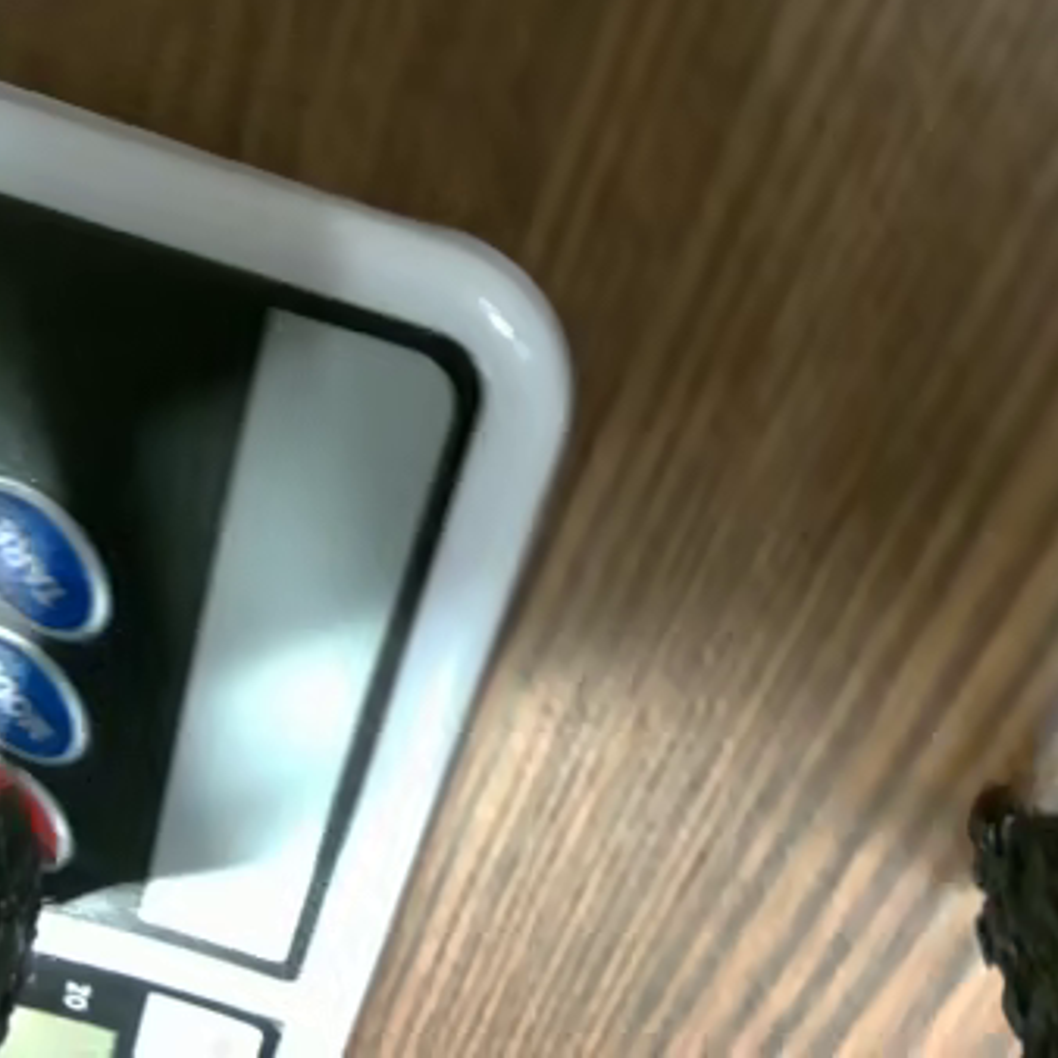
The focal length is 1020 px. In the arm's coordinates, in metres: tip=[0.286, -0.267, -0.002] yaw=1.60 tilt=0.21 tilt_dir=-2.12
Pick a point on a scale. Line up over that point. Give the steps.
Scale: pixel (352, 449)
Where the gripper would land: (544, 792)
Offset right in the image ≈ -0.013 m
Offset up in the image ≈ 0.041 m
Image right, in the arm's axes = (cos(yaw), sin(yaw)) = (cos(1.60), sin(1.60)) = (-0.029, 1.000)
Image up, in the arm's axes = (-sin(yaw), cos(yaw)) = (-1.000, -0.029)
Move = offset right × image right + offset up × image up = -0.013 × (-0.029, 1.000) + 0.041 × (-1.000, -0.029) = (-0.041, -0.014) m
New position = tip + move = (0.286, -0.267) + (-0.041, -0.014) = (0.245, -0.281) m
Length of the move = √((-0.041)² + (-0.014)²) = 0.043 m
Lined up to begin with (within 0.02 m)? 0.043 ≥ 0.02, so no
